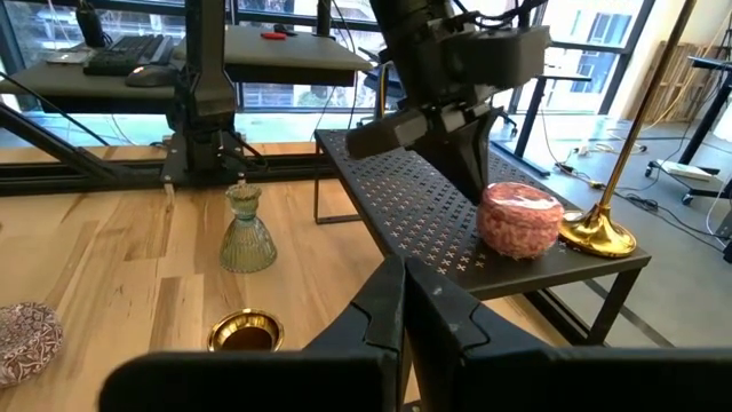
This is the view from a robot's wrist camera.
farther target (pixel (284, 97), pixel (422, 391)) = Pixel (284, 97).
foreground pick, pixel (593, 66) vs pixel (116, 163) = Pixel (116, 163).
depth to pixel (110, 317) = 358 mm.
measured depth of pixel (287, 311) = 391 mm.
